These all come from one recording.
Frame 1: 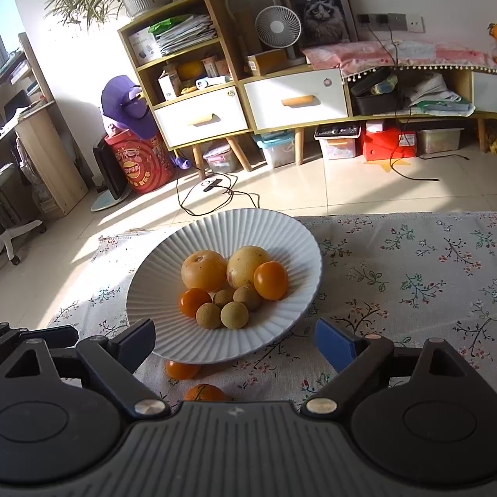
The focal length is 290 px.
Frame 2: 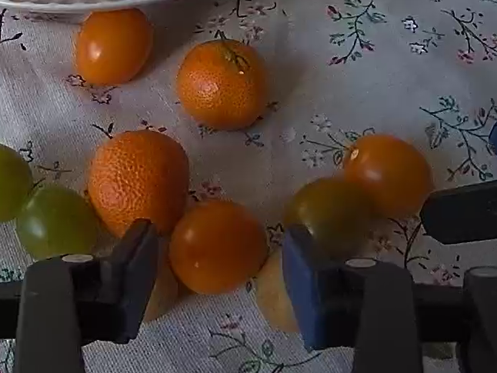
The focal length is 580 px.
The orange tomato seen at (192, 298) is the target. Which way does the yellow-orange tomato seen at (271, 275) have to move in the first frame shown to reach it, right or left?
left
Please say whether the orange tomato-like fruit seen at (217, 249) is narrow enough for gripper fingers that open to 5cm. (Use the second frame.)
yes
